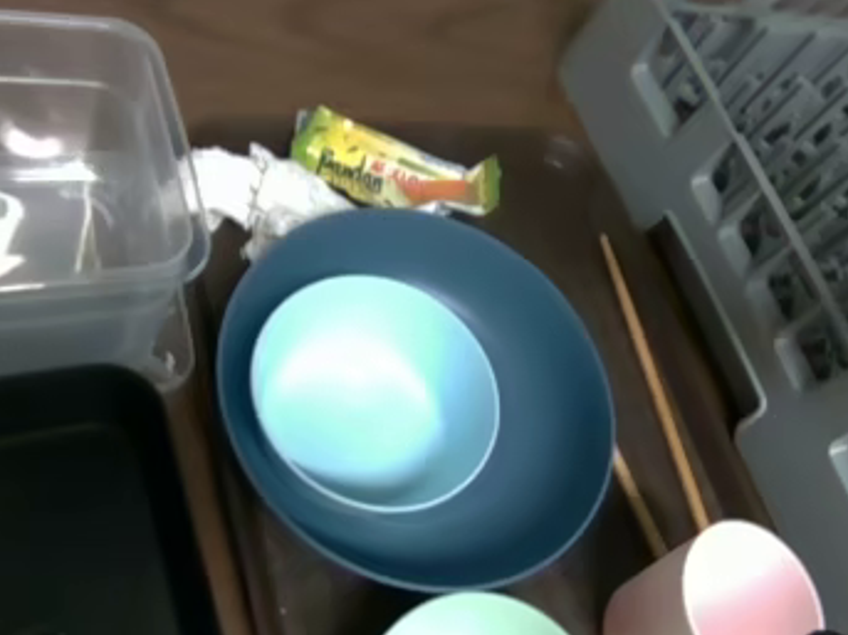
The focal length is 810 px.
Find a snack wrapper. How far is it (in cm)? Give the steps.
Location: (362, 161)
Edge pixels: (295, 140), (496, 201)
Size in pixels = √((496 − 295)² + (201 − 140)²) = 210 px
Real size ≈ 13.0 cm
Depth = focal length × real size / size in pixels = 810 × 13.0 / 210 = 50.1 cm
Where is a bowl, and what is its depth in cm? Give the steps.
Location: (372, 384)
Edge pixels: (277, 307), (472, 478)
Size in pixels = √((472 − 277)² + (478 − 307)²) = 259 px
Real size ≈ 12.3 cm
Depth = focal length × real size / size in pixels = 810 × 12.3 / 259 = 38.5 cm
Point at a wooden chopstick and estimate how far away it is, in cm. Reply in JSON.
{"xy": [626, 300], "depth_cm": 52.2}
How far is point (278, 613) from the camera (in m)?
0.360
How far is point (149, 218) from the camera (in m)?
0.351
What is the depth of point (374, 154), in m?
0.476
